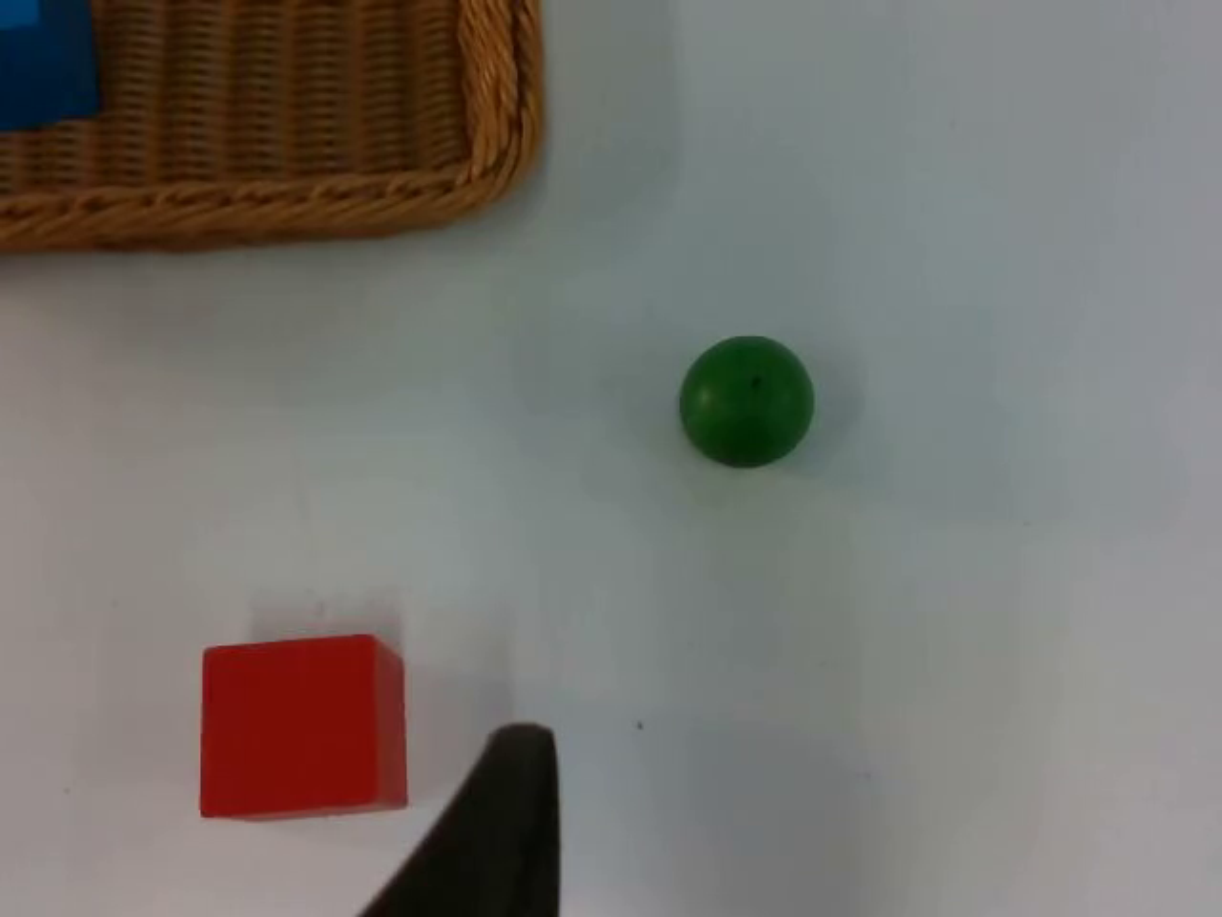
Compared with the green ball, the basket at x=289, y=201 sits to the left in the photo.
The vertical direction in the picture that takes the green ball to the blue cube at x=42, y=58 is up.
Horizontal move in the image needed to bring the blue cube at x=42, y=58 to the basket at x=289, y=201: right.
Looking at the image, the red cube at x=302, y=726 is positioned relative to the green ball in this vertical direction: down.
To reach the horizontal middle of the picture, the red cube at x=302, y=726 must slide right.
